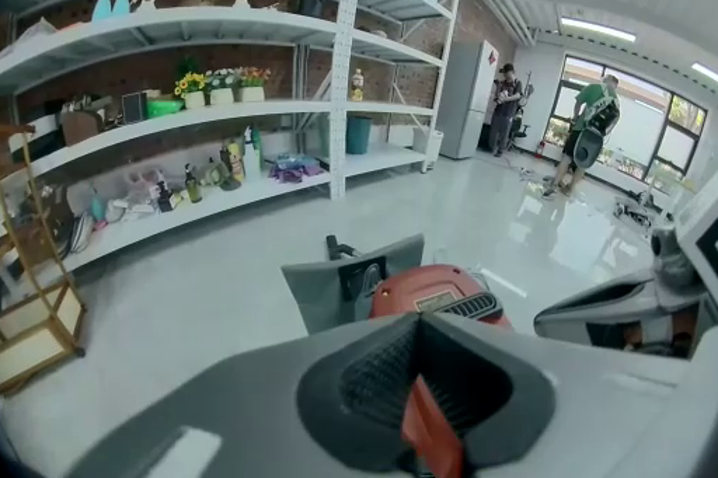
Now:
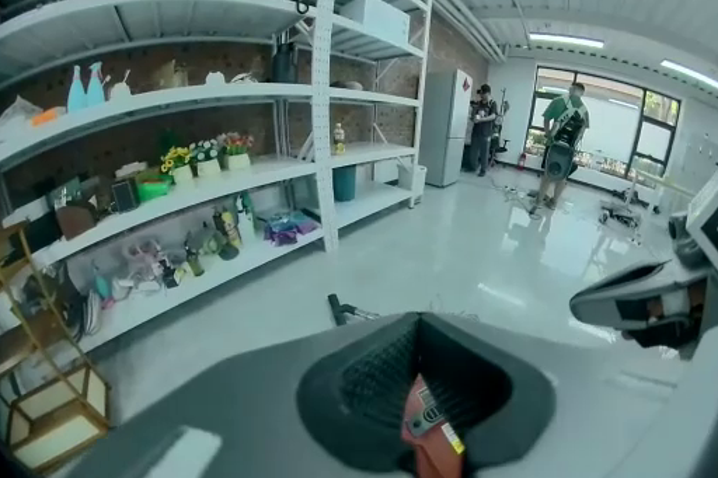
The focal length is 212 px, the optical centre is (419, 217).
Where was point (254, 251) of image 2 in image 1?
[256, 186]
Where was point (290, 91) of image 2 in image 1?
[314, 26]
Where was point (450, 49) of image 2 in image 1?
[479, 23]
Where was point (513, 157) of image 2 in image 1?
[532, 144]
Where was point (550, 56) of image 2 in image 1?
[580, 46]
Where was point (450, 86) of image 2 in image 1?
[476, 56]
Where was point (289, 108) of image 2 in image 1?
[310, 55]
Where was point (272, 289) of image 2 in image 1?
[270, 227]
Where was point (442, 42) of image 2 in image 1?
[471, 15]
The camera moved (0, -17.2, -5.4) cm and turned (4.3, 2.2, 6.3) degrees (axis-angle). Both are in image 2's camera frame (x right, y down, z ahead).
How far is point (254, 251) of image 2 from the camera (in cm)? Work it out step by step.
In image 1: (256, 186)
Lens distortion: too large to triangulate
Estimated depth ≈ 93.1 cm
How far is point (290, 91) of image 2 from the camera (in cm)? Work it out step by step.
In image 1: (314, 26)
Lens distortion: too large to triangulate
Estimated depth ≈ 78.3 cm
